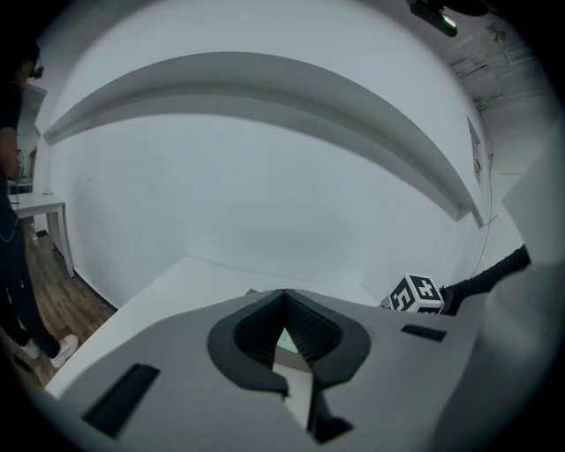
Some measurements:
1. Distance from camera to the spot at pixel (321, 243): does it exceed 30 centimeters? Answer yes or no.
yes
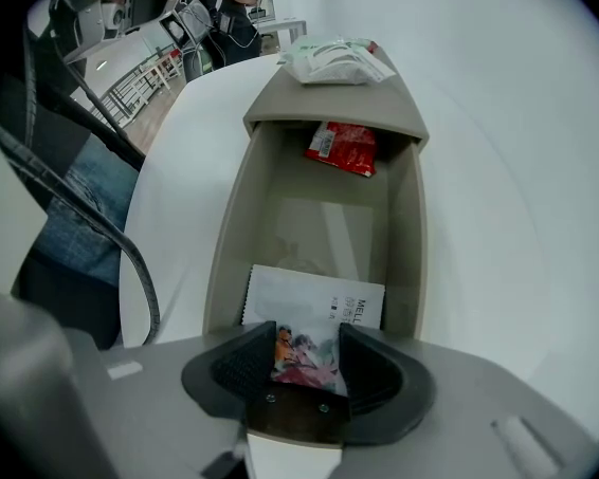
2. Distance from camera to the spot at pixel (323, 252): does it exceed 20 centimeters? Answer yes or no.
no
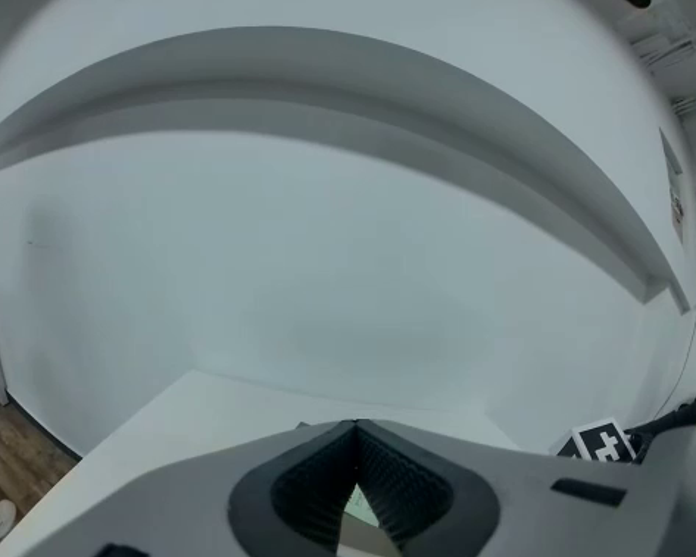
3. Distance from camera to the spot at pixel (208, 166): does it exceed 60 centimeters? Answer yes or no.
no
